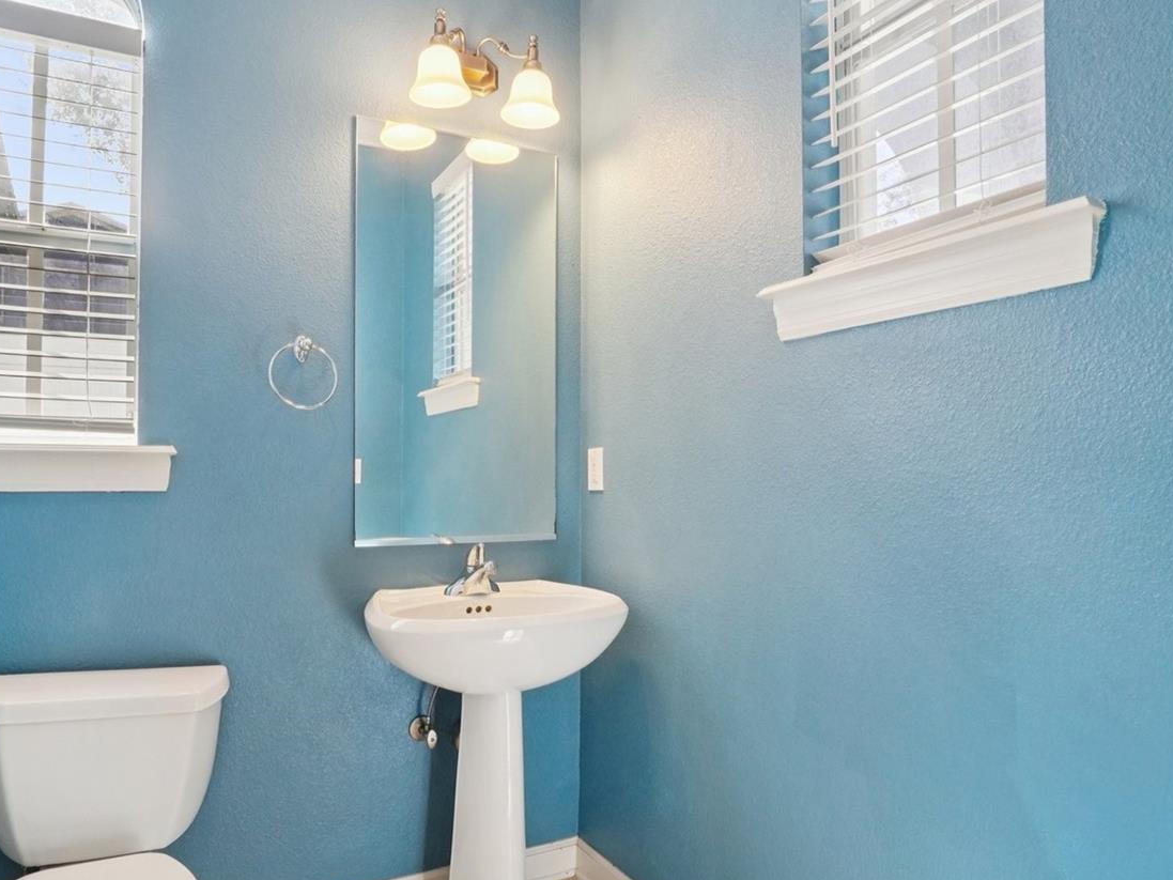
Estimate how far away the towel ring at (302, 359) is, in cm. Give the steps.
Endpoints: (303, 334), (303, 411)
True size ≈ 18.7 cm
Size in the image = 411 - 334 = 77 px
Focal length ≈ 710 px
Distance from the camera = focal length × true size / size in the image = 710 × 18.7 / 77 = 172.4 cm
